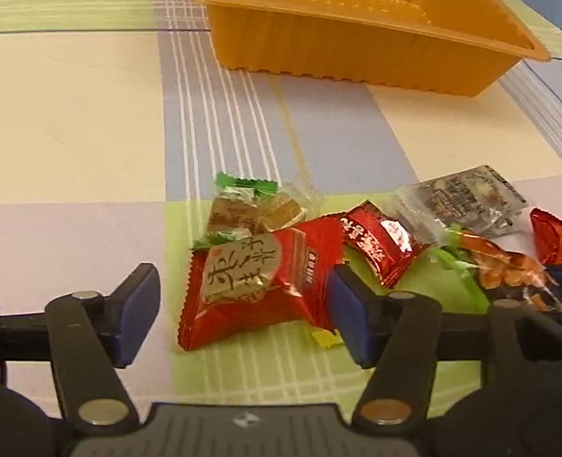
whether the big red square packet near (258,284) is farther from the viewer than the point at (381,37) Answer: No.
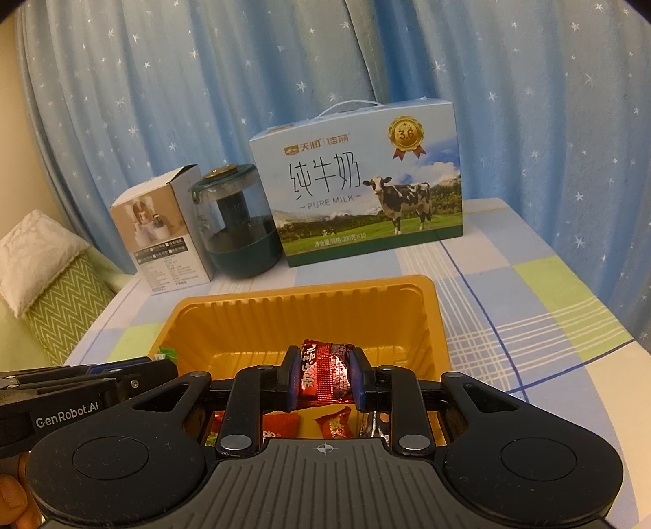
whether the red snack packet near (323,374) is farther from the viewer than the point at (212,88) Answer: No.
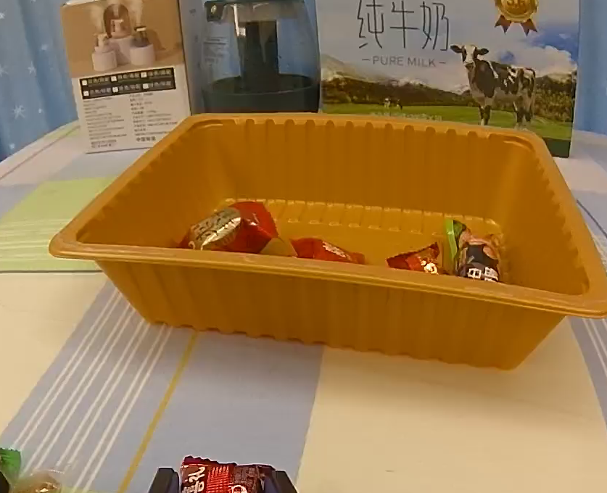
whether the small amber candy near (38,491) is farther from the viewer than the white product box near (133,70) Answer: No.
